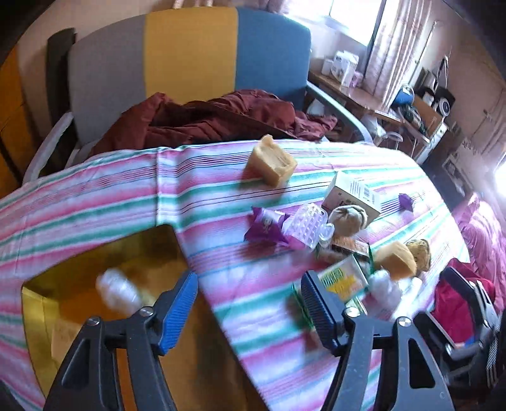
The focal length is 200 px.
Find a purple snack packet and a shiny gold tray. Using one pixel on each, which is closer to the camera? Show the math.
Purple snack packet: pixel (266, 227), depth ≈ 24.4 cm
Shiny gold tray: pixel (204, 376), depth ≈ 16.1 cm
Depths: 16.1 < 24.4
Closer to the camera: shiny gold tray
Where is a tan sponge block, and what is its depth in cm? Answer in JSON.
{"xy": [276, 166], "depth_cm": 29.8}
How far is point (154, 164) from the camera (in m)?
0.313
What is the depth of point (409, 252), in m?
0.219
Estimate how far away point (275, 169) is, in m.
0.294
